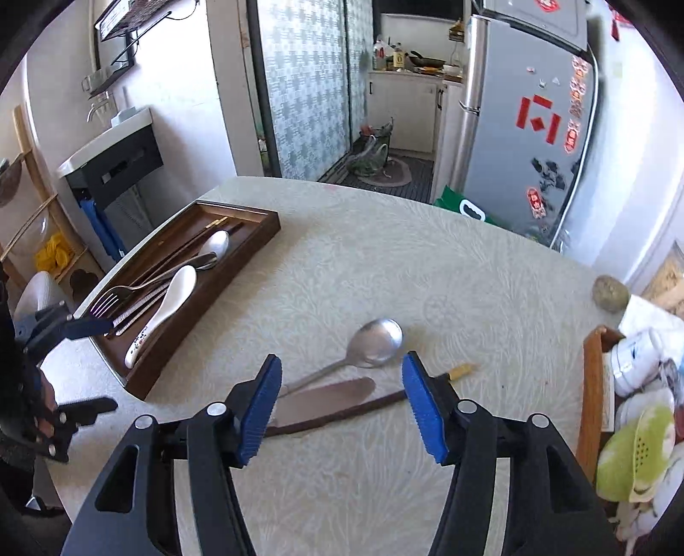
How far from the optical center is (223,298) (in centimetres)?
27.0

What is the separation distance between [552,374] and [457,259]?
0.175 metres

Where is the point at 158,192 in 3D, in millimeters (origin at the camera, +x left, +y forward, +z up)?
(823, 912, 434)

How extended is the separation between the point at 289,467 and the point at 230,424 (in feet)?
0.408

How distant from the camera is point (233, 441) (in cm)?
6.5

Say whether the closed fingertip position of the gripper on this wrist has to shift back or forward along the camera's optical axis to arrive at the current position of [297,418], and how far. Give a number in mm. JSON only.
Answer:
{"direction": "forward", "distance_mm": 56}

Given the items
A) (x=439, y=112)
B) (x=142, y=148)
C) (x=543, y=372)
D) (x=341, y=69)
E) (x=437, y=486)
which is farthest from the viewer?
(x=439, y=112)

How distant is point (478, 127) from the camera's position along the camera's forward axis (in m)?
0.567

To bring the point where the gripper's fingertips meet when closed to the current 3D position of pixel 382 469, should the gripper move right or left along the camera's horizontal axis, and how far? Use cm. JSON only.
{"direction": "right", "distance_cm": 2.9}

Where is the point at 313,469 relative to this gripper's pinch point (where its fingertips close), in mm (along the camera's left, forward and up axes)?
(22, 29, -96)

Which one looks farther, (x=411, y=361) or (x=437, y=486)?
(x=437, y=486)

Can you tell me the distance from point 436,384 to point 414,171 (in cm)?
192.5

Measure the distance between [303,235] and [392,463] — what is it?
10.97 inches

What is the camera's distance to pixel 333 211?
372mm

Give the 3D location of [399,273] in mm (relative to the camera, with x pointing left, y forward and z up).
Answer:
(-64, 284, 17)

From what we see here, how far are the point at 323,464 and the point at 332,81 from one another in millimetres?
1611

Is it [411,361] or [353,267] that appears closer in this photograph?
[411,361]

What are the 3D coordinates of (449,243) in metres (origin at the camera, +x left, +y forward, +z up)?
(-0.139, 0.315, 0.059)

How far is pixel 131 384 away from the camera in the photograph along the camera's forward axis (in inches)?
6.79

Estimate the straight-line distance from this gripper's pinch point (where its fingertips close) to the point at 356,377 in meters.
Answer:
0.087

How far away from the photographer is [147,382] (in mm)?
191

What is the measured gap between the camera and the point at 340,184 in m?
1.578

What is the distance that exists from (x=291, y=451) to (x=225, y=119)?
78.6cm

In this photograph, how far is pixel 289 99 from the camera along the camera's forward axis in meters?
0.871

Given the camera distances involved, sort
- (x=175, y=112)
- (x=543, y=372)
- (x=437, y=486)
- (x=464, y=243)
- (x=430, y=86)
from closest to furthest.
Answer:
(x=437, y=486) → (x=543, y=372) → (x=464, y=243) → (x=175, y=112) → (x=430, y=86)

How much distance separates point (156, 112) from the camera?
1.943ft

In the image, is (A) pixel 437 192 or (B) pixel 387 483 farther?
(A) pixel 437 192
